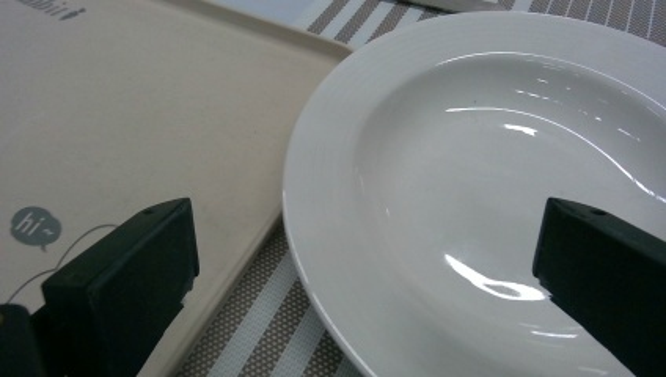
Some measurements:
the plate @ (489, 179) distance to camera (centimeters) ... 16.9
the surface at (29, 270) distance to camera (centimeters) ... 15.8
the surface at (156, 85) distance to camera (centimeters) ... 21.6
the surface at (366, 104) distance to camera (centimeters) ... 16.8
